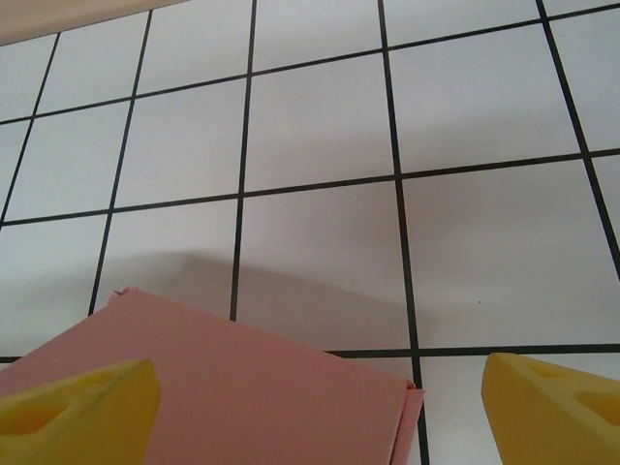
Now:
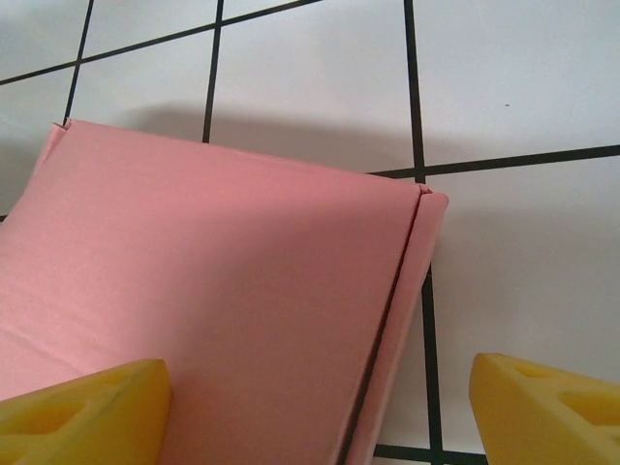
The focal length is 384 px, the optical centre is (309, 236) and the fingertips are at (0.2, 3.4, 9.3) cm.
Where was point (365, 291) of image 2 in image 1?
out of view
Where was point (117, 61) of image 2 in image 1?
[150, 213]
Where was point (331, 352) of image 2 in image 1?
out of view
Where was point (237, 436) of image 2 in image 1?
out of view
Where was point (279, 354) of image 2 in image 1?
out of view
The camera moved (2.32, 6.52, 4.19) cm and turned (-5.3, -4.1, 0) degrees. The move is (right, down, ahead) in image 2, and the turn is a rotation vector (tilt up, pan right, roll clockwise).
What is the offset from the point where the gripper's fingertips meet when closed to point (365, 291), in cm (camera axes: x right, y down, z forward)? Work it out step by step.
In image 1: out of view, so can't triangulate
Estimated depth ≈ 9.7 cm
Right of the camera = (x - centre x) · depth / focal length = (365 - 309) · 9.7 / 384 = 1.4 cm
Down from the camera = (y - centre y) · depth / focal length = (291 - 236) · 9.7 / 384 = 1.4 cm
Offset = (right, down, depth) - fingertips = (1.4, 1.4, 9.7) - (0.2, 3.4, 9.3) = (1.2, -2.0, 0.4) cm
Between the fingers? maybe
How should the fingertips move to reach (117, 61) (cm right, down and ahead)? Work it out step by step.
In image 1: (150, 213)
Lens distortion: small
With the camera's turn undone = (150, 213) rotated by (5.3, 4.1, 0) degrees = (180, 178)
Disparity in y = 178 - 61 = 117 px
Pixels from centre = 178 - 236 = -58 px
Depth = (focal length · move down - pixels from centre · move ahead) / disparity = (384 · 6.52 - (-58) · 4.19) / 117 = (2503.68 - (-243.02)) / 117 = 2746.7 / 117 = 23.5 cm
Right of the camera ≈ -12.0 cm
Down from the camera ≈ -10.8 cm
Offset = (right, down, depth) - fingertips = (-12.0, -10.8, 23.5) - (0.2, 3.4, 9.3) = (-12.2, -14.2, 14.2) cm
Between the fingers? no
